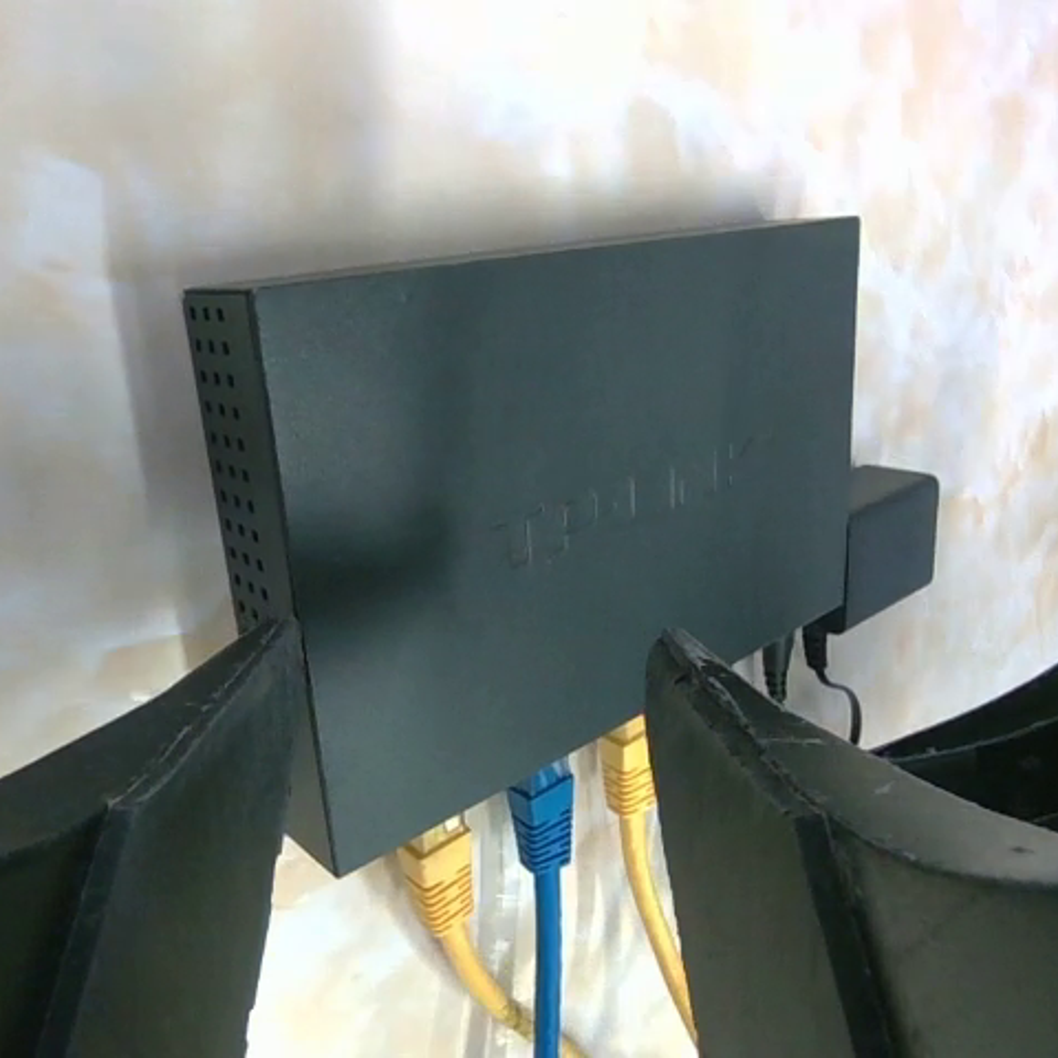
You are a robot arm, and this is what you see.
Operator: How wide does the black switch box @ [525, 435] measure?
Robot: It's about 0.096 m across.
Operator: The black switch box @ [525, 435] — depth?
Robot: I'd estimate 0.168 m.
